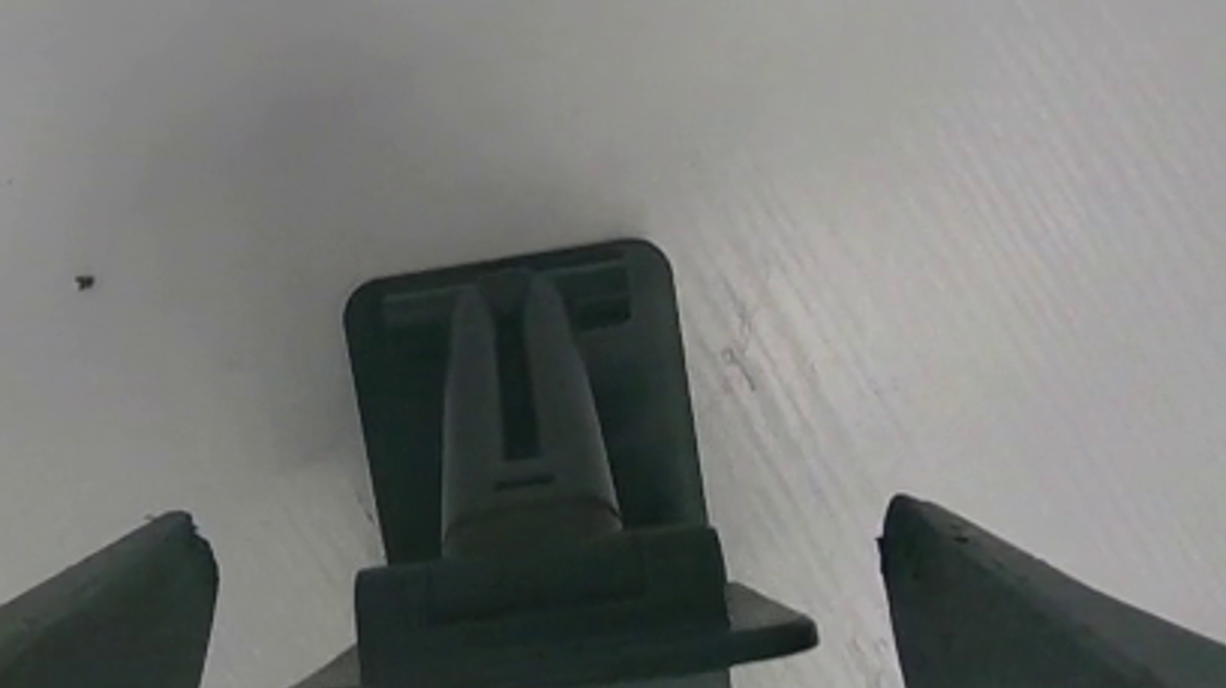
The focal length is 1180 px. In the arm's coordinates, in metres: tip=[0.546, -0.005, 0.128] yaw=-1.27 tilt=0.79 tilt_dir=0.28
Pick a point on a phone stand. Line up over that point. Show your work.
Phone stand: pixel (524, 374)
Spot straight below the gripper: (545, 509)
Offset right in the picture: about -0.004 m
Offset up in the picture: about 0.015 m
Picture right, in the arm's axes = (cos(yaw), sin(yaw)) = (cos(-1.27), sin(-1.27)) = (0.296, -0.955)
Picture up, in the arm's axes = (-sin(yaw), cos(yaw)) = (0.955, 0.296)
Move = offset right * picture right + offset up * picture up = -0.004 * (0.296, -0.955) + 0.015 * (0.955, 0.296) = (0.013, 0.008) m
New position = tip + move = (0.546, -0.005) + (0.013, 0.008) = (0.559, 0.003) m
Distance to move = sqrt(0.013^2 + 0.008^2) = 0.015 m
Already lined up (within 0.02 m)? 0.015 < 0.02, so yes
